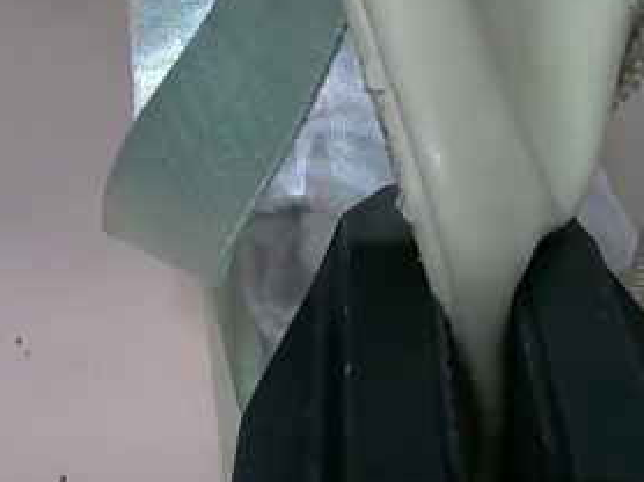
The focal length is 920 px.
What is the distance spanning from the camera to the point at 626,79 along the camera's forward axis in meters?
0.08

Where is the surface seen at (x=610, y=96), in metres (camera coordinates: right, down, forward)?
(0.026, -0.013, 0.081)

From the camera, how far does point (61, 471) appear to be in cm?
19.7

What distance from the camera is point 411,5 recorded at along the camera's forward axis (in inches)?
3.00

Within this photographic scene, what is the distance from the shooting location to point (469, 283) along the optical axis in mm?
69

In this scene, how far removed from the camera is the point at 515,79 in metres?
0.08

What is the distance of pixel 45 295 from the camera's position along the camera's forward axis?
217mm

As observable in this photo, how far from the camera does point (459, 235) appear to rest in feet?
0.23

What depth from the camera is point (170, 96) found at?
154 mm

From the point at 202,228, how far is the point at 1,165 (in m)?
0.09

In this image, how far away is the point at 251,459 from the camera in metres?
0.06

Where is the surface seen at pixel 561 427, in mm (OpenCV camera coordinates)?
(16, 12, 62)

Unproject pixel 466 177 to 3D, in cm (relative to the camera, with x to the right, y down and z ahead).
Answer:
(1.1, -0.5, 7.1)
